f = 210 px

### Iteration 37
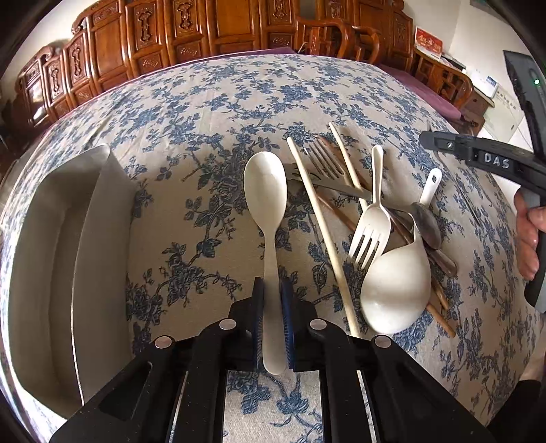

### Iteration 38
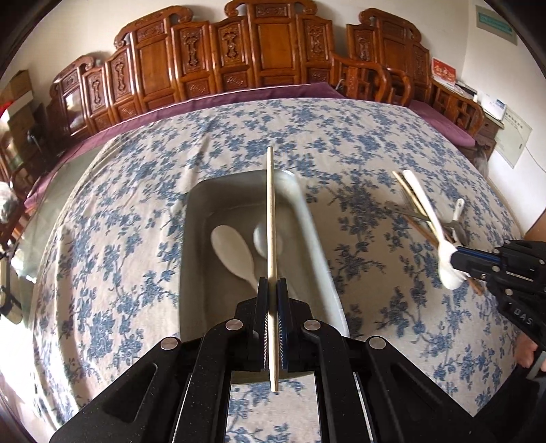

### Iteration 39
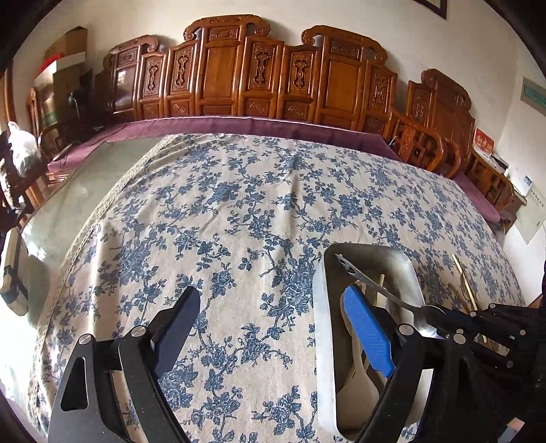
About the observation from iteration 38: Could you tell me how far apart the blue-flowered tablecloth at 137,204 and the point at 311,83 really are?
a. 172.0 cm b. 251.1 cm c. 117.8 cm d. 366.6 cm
c. 117.8 cm


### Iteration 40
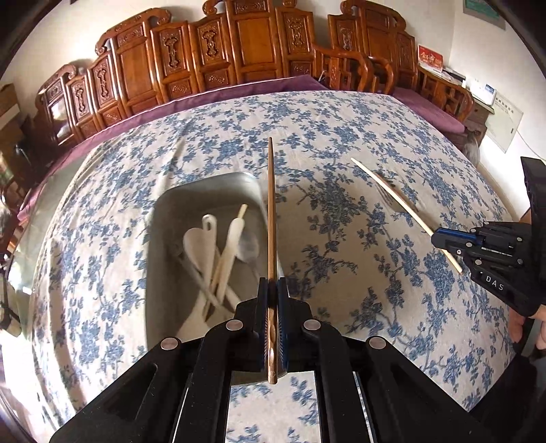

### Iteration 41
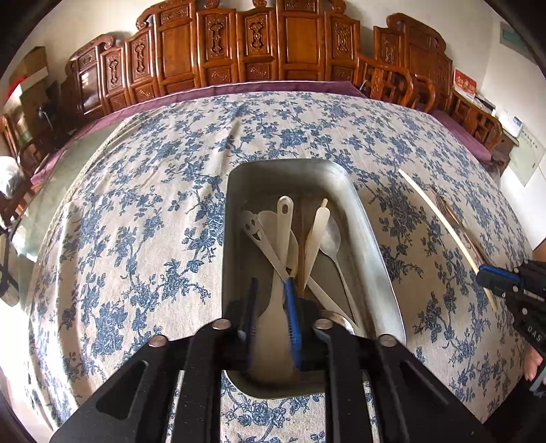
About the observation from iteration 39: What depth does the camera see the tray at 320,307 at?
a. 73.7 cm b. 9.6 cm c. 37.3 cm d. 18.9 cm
d. 18.9 cm


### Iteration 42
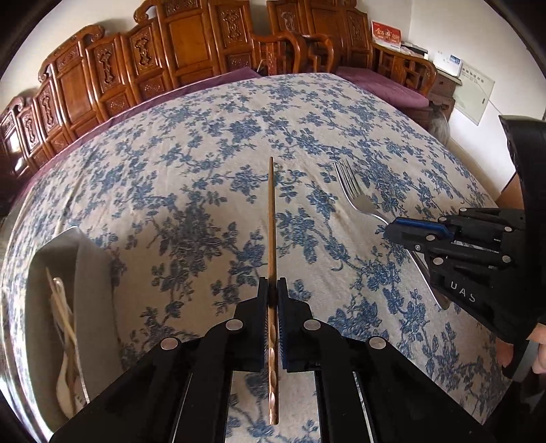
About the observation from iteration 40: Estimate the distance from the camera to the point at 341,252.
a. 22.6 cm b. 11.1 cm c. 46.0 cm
a. 22.6 cm

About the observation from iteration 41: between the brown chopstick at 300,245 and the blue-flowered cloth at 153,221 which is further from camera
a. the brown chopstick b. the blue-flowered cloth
b. the blue-flowered cloth

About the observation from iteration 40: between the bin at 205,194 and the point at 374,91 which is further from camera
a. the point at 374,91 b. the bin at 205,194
a. the point at 374,91

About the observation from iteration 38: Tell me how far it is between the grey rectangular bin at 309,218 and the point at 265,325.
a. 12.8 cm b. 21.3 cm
a. 12.8 cm

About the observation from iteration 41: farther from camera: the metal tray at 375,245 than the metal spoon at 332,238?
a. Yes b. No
b. No

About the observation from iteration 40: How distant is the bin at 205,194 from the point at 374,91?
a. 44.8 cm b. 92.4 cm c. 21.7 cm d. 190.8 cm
b. 92.4 cm

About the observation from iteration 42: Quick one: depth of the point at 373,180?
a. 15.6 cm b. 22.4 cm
b. 22.4 cm

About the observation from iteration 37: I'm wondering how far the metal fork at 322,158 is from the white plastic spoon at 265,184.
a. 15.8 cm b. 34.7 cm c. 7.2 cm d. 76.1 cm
c. 7.2 cm

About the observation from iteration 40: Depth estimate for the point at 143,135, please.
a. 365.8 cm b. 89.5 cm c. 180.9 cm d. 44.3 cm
d. 44.3 cm

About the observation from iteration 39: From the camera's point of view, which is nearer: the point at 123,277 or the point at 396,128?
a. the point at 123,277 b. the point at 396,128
a. the point at 123,277

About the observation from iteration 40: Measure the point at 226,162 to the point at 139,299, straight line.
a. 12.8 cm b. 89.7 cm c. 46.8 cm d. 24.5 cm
d. 24.5 cm

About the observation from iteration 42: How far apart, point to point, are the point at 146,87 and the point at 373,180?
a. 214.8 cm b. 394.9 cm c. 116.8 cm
c. 116.8 cm

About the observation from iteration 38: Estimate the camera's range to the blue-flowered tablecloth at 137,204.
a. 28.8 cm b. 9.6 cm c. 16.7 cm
a. 28.8 cm

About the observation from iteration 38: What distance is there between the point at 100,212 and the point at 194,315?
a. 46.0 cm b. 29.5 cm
b. 29.5 cm

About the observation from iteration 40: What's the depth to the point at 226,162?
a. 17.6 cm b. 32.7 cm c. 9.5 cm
b. 32.7 cm

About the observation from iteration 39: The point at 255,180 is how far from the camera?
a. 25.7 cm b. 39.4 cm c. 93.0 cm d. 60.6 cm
b. 39.4 cm

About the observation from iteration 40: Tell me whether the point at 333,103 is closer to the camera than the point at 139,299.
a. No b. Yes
a. No

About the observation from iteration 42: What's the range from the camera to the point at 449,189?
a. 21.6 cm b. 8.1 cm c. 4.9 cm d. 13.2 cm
a. 21.6 cm

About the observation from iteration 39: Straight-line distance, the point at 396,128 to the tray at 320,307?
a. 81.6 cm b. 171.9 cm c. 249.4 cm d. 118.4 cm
d. 118.4 cm

